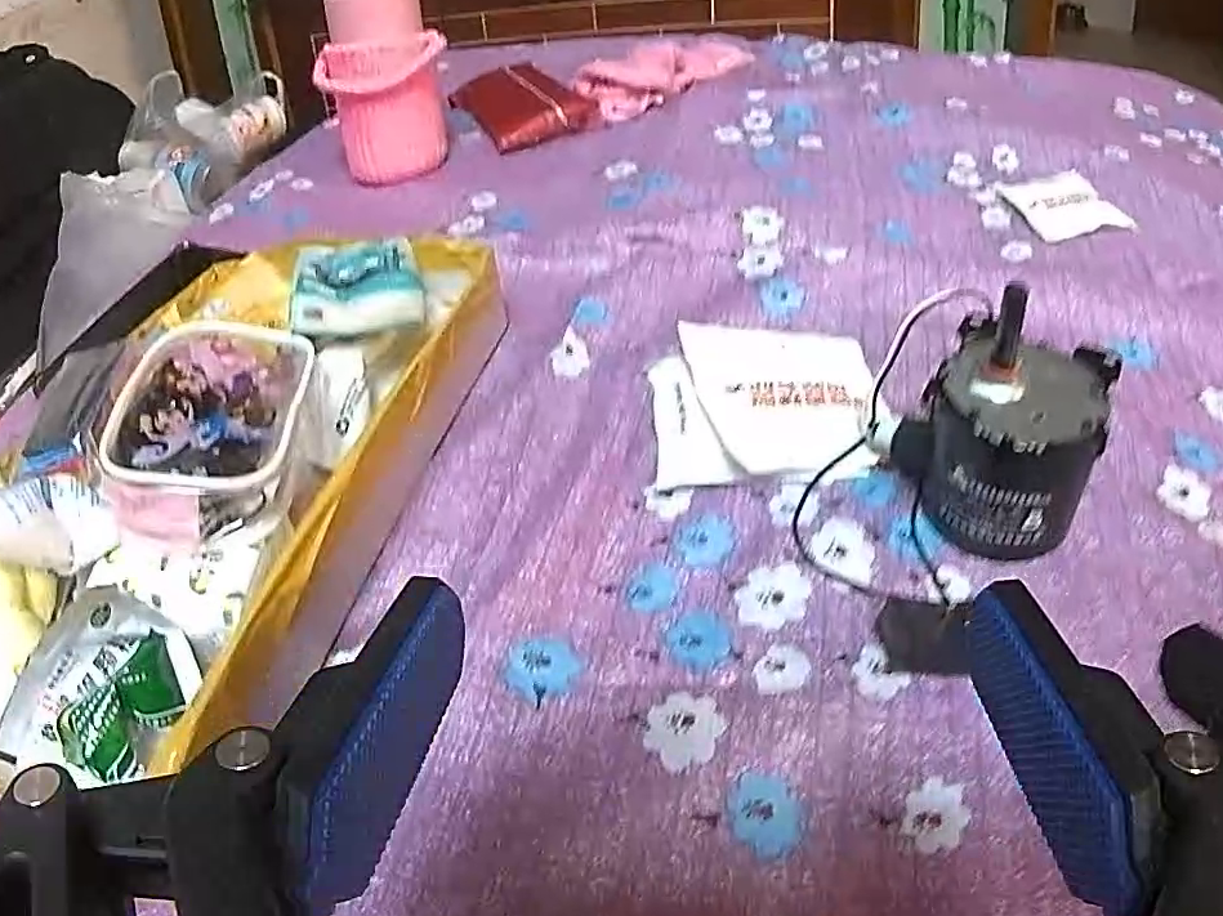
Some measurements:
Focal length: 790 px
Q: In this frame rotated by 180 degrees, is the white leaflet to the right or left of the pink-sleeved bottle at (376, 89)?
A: left
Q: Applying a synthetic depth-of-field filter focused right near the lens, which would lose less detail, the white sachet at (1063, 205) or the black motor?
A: the black motor
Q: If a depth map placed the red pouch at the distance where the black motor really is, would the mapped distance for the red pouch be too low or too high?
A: too low
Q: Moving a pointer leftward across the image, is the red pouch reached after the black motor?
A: yes
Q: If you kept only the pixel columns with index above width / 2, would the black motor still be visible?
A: yes
